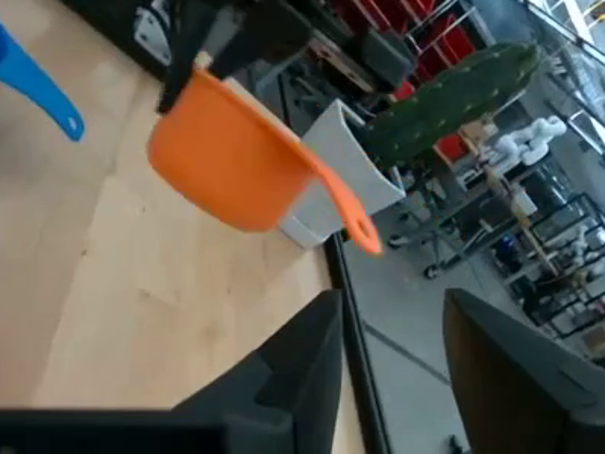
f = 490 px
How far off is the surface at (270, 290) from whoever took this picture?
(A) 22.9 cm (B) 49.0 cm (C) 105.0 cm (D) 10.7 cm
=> (B) 49.0 cm
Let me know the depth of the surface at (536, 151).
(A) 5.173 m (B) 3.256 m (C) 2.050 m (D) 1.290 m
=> (B) 3.256 m
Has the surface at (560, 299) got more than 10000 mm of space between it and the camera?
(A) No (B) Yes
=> (A) No
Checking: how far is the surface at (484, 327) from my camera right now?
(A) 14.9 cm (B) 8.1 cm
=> (B) 8.1 cm
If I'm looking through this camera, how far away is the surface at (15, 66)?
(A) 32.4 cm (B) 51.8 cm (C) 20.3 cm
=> (A) 32.4 cm
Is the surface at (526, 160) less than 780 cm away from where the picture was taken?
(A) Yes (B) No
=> (A) Yes
